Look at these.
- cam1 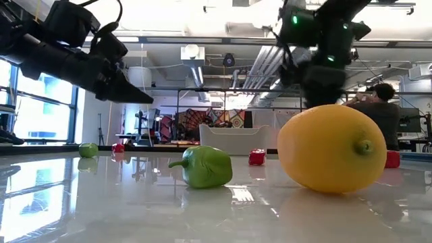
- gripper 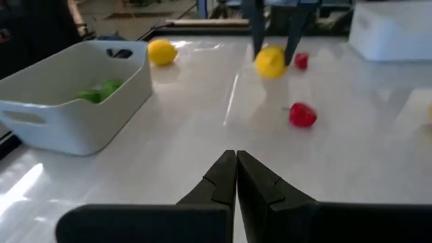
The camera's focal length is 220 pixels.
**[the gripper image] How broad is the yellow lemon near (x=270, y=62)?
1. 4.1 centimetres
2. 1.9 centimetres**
1.

